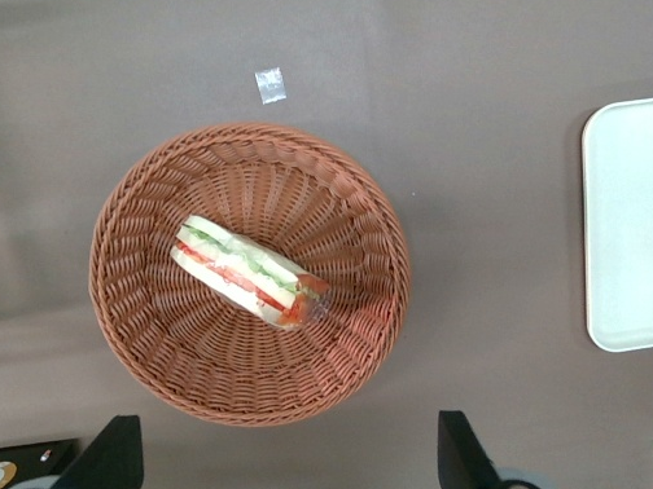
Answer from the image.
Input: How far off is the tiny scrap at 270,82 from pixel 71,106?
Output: They're about 19.3 cm apart.
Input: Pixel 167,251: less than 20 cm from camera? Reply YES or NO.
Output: NO
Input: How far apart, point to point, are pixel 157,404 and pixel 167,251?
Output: Close to 17.9 cm.
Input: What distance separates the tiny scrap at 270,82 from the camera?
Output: The camera is 48.2 cm from the tiny scrap at 270,82.
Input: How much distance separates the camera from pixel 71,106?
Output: The depth is 48.0 cm.
